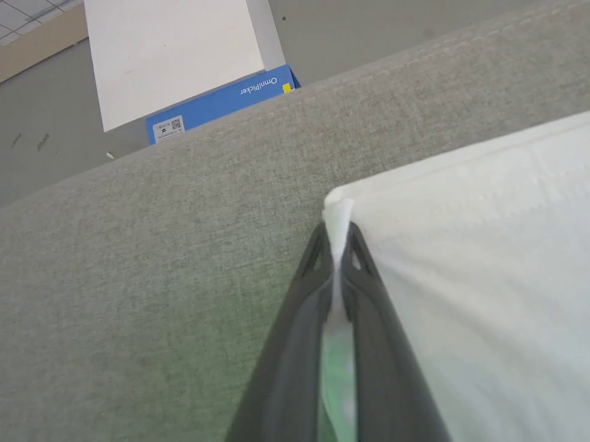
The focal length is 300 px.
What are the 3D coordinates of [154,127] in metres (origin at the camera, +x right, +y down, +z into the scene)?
(-0.173, -0.116, 0.384)

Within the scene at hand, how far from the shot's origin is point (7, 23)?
0.539 meters

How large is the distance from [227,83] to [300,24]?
0.728 feet

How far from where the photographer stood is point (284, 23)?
18.81 inches

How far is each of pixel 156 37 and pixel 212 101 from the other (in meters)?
0.109

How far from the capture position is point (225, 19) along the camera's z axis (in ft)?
1.123

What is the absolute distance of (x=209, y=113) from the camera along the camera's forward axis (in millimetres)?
361

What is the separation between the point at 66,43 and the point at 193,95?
452 mm

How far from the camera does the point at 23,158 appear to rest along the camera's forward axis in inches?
25.41

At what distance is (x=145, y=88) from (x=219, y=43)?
109 millimetres

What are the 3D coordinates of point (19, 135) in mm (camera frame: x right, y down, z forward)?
(-565, -176, 645)

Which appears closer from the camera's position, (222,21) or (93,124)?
(222,21)

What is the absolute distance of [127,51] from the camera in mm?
383

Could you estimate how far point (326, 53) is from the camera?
46.3 centimetres

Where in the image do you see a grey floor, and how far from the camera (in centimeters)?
(8, 142), 65.3 centimeters

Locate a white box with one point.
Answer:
(173, 56)

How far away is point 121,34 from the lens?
1.265 ft

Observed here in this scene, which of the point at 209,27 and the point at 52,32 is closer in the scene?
the point at 209,27
